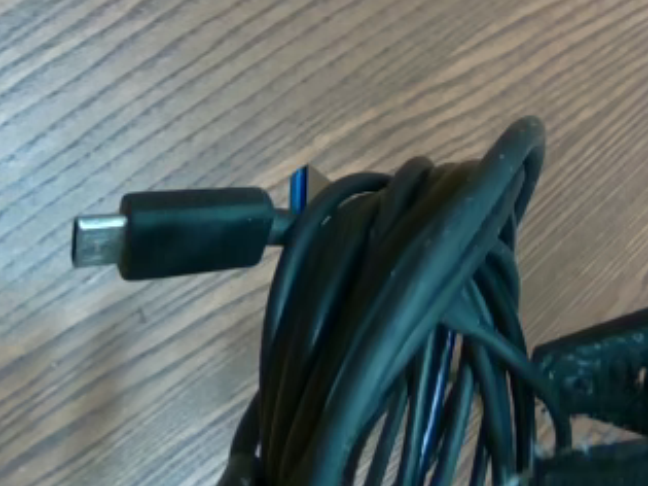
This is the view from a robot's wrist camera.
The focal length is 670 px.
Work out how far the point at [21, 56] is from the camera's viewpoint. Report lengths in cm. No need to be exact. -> 25
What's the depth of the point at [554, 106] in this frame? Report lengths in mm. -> 373
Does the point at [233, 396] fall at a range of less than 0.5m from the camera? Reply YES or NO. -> YES
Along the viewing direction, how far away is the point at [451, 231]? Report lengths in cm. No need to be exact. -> 10
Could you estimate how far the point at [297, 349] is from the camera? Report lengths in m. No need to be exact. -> 0.10
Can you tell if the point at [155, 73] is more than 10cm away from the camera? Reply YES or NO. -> YES
